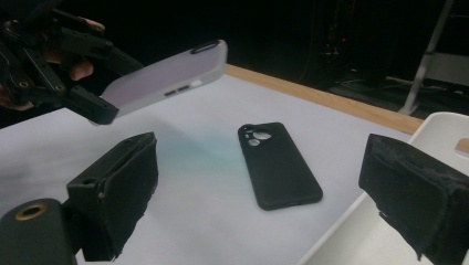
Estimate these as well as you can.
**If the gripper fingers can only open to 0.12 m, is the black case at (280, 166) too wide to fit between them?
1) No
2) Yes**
1

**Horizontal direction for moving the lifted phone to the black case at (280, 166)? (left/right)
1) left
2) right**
2

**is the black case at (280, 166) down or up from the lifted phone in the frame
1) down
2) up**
1

